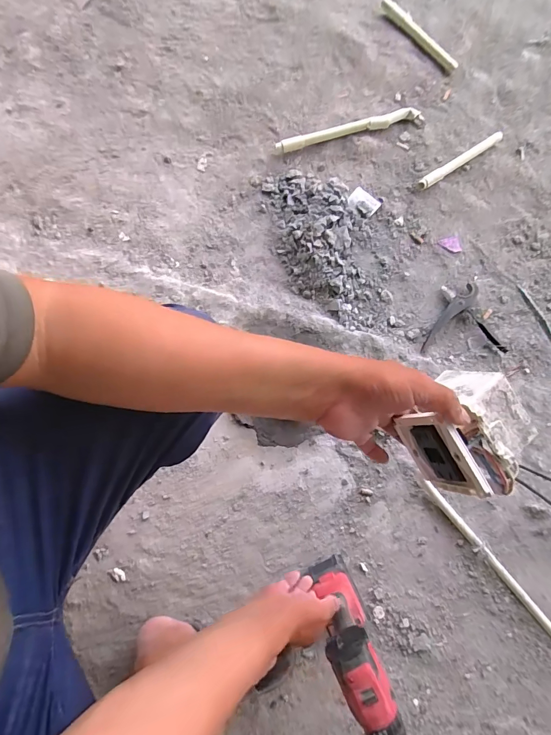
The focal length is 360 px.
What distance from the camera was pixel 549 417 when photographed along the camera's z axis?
0.703 meters

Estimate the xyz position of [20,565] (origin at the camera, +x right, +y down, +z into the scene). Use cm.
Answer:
(-23.0, 17.9, 32.7)

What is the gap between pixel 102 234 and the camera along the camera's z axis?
79.0 cm

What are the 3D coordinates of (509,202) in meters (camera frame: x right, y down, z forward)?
(0.508, -0.359, 0.791)

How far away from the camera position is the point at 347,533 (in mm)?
670

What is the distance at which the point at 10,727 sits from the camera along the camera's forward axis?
0.293m

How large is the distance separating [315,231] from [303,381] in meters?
0.535

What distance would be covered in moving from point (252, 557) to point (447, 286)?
0.662 meters

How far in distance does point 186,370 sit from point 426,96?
2.962 ft

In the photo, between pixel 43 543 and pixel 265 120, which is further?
pixel 265 120

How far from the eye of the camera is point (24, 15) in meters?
0.881

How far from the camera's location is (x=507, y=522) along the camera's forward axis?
2.219 ft

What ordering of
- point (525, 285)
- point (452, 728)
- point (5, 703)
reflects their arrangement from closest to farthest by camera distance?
1. point (5, 703)
2. point (452, 728)
3. point (525, 285)

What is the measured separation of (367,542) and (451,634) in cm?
21.0

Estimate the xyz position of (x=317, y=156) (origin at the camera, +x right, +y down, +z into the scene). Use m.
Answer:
(0.093, -0.462, 0.794)

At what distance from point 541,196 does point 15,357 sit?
3.293ft

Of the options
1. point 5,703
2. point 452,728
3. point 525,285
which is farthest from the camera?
point 525,285

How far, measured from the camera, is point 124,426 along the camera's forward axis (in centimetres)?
33.8

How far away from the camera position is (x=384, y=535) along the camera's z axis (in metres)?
0.672

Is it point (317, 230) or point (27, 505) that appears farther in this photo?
point (317, 230)

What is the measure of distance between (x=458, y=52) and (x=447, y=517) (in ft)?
3.252

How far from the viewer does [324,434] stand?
69.9cm

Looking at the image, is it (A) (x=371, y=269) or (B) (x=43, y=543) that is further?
(A) (x=371, y=269)
